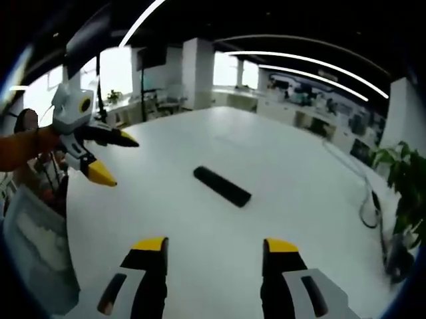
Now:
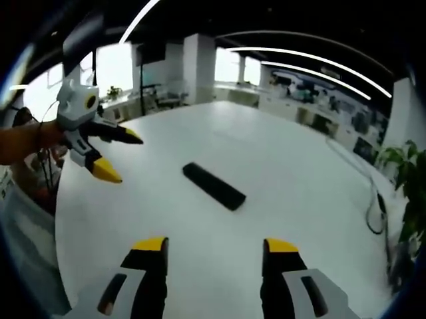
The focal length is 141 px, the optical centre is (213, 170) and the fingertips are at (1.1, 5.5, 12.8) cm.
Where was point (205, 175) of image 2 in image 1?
[213, 176]
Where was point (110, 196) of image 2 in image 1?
[114, 198]
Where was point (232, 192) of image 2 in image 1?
[239, 191]
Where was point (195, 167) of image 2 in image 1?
[204, 170]
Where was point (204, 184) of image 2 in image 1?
[213, 184]
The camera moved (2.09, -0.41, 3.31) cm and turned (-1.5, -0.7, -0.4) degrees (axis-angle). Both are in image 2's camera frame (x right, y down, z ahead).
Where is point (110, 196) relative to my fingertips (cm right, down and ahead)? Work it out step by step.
Same point in image 1: (114, 198)
Lens distortion: too large to triangulate
Depth by eye ≈ 23.9 cm
Right of the camera ≈ -22.0 cm
Down from the camera ≈ 5.5 cm
From the fingertips = (right, down, depth) - fingertips = (-22.0, 5.5, 23.9) - (1.1, 5.5, 12.8) = (-23.1, 0.0, 11.1) cm
Would the fingertips close on that exact spot? no
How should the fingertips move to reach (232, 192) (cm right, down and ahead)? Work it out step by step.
Same point in image 1: (239, 191)
Lens distortion: small
Without the rotation = (239, 191) rotated by (1.5, 0.7, 0.4) degrees = (241, 187)
Disparity in x = 241 - 232 = 9 px, too small to triangulate
Depth by eye ≈ 26.2 cm
Right of the camera = (x - centre x) × depth / focal length = (232 - 213) × 26.2 / 141 = 3.5 cm
Down from the camera = (y - centre y) × depth / focal length = (192 - 170) × 26.2 / 141 = 4.1 cm
From the fingertips = (right, down, depth) - fingertips = (3.5, 4.1, 26.2) - (1.1, 5.5, 12.8) = (2.4, -1.4, 13.4) cm
Would the fingertips close on that exact spot? no
